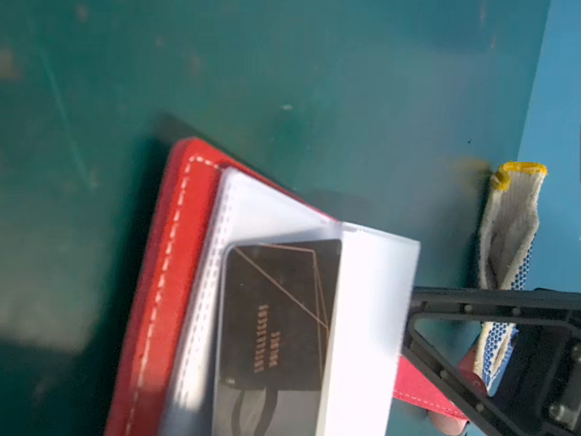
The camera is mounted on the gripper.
For my depth test, please say which of the card seen at (278, 311) and the point at (113, 83) is the farther object.
the card seen at (278, 311)
Could you check which is nearer to the camera, the point at (463, 186) or the point at (209, 130)?
the point at (209, 130)
How far does the point at (63, 122) lie from the point of view of this shot? Round it.
~7 cm
Which of the two, the point at (396, 250) or the point at (25, 20), is further from the camera?
the point at (396, 250)
what's the real distance the point at (63, 122) to the card seen at (278, 311)
Round it.
~6 cm
Depth of the point at (549, 322) from the viewer? Round it.
~19 cm
how far apart the point at (113, 83) and the point at (396, 250)
Round it.
~12 cm
